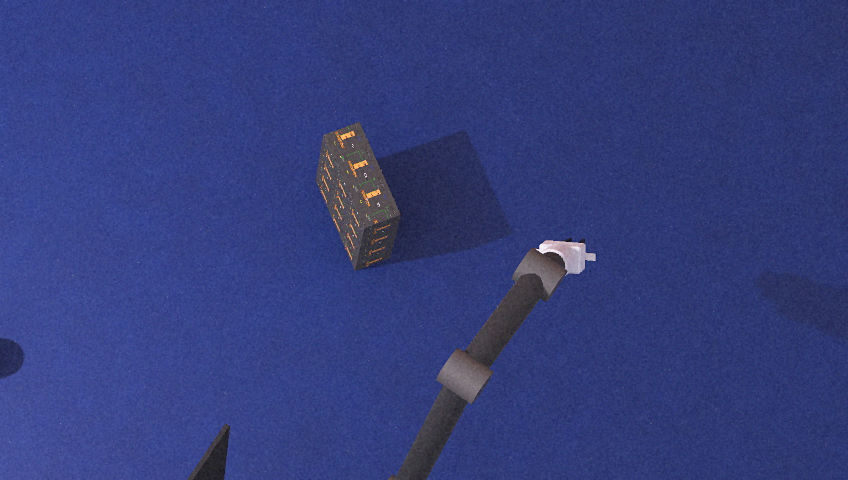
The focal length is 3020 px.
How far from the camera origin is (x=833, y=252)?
4904 millimetres

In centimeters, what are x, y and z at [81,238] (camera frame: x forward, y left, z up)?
(479.4, 54.4, 0.2)

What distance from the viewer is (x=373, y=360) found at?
4771 mm

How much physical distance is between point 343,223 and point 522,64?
437mm

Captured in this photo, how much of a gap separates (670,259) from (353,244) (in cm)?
52.4

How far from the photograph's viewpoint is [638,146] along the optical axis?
4935 millimetres

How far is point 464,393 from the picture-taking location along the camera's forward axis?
4.20 meters

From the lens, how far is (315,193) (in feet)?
15.93

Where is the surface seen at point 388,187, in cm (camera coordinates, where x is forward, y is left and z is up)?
(465.3, 5.5, 8.1)

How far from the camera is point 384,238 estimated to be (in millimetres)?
4719

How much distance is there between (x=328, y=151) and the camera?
467.9 centimetres

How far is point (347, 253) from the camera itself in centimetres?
482.5

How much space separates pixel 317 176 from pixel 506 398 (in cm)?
46.8

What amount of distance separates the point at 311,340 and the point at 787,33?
96.6 centimetres

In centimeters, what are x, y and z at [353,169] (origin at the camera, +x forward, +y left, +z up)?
(465.7, 10.9, 10.9)

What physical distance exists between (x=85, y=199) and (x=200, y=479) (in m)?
0.70

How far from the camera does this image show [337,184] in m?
4.70

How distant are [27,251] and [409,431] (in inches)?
26.35
